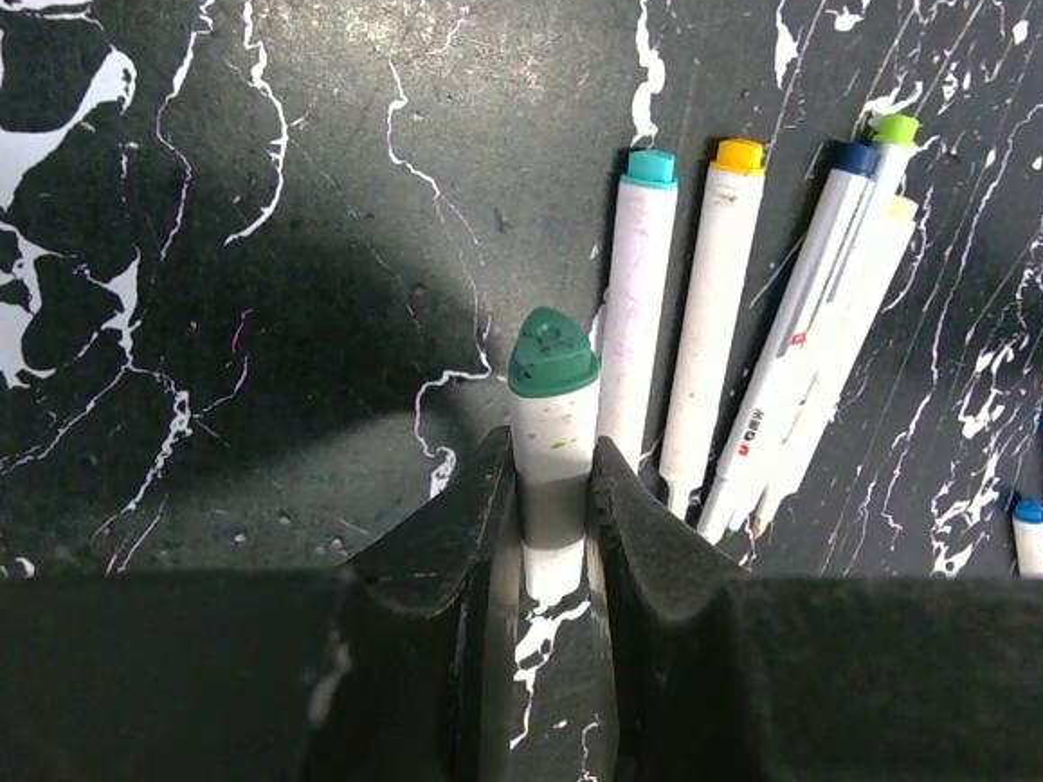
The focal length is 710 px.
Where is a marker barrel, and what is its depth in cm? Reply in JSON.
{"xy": [645, 195], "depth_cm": 15.4}
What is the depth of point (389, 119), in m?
0.132
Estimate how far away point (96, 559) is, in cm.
13.8
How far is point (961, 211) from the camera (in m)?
0.223
